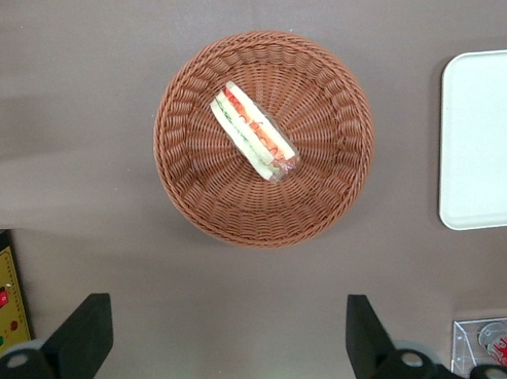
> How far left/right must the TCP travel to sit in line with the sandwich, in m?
Right 0.006 metres.
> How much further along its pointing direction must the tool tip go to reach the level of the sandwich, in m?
~0.333 metres.
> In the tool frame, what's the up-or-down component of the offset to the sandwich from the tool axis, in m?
Up 0.049 metres.
